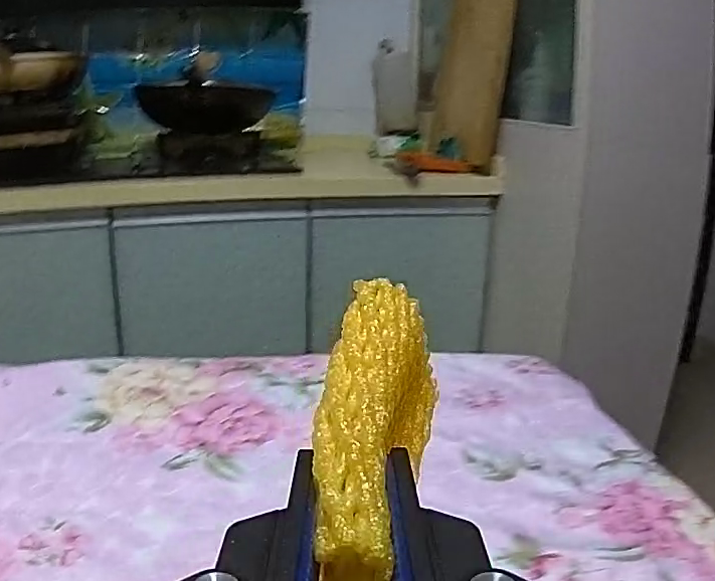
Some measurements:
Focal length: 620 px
camera depth of the point at (452, 188) (cm) = 119
the point at (132, 46) distance from viewpoint (cm) = 143
the point at (580, 321) z-depth (cm) = 104
far object the point at (660, 548) vs the point at (342, 57) = point at (342, 57)
the point at (108, 261) camera depth (cm) = 104
the point at (660, 548)–the point at (580, 321) distance (cm) = 77
line length the point at (108, 261) to the point at (132, 46) (cm) = 71
depth at the point at (261, 192) (cm) = 110
